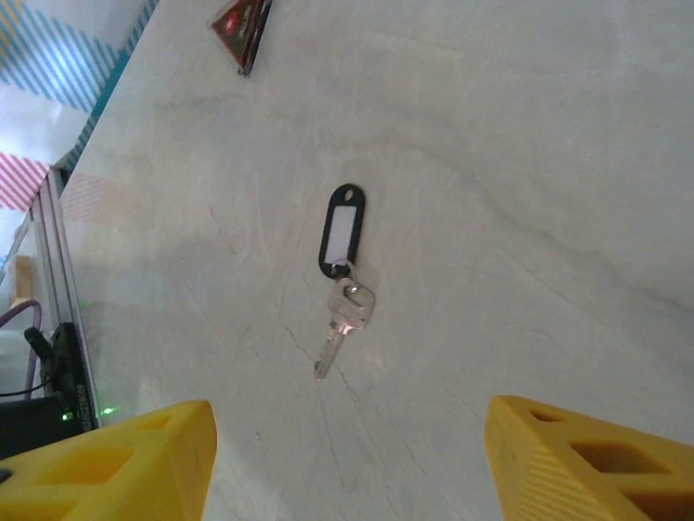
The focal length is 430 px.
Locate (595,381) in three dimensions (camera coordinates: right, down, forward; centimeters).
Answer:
(8.5, 4.0, 14.1)

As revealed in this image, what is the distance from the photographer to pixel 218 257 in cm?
28.1

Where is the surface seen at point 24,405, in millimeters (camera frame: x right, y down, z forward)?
(-263, 119, 350)

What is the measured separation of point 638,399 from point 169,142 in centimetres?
34.0

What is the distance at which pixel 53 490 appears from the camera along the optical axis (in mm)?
60

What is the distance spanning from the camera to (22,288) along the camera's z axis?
497 millimetres

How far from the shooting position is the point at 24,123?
468 mm

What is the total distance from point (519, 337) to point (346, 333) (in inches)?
3.22

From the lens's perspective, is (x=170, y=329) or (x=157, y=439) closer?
(x=157, y=439)

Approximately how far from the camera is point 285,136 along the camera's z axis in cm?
25.2

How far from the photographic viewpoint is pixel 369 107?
0.215 metres

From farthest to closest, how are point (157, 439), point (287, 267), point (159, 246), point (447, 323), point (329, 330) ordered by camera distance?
point (159, 246)
point (287, 267)
point (329, 330)
point (447, 323)
point (157, 439)

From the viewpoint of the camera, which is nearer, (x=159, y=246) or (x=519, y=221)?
(x=519, y=221)

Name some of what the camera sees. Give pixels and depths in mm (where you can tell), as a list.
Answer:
- keyring [343,228]
- single silver key [345,320]: 209 mm

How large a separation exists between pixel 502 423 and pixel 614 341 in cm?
8.0

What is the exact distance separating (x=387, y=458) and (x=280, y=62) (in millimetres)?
231

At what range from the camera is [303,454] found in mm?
216

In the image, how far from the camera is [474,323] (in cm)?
16.9
